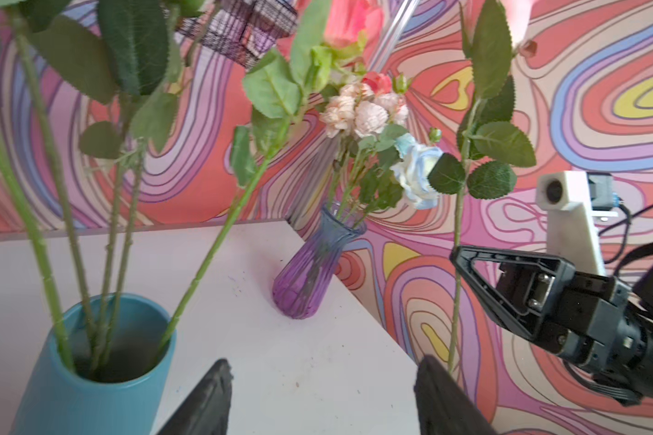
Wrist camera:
To place a caption next to the vase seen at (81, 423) inside the gap between the vase and the gripper, should it sit to the left or right of the vase? Format: JSON -> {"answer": "right"}
If a perception system reported the vase's side relative to the gripper in the camera view without error, which side would it report, right or left? Format: JSON -> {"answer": "left"}
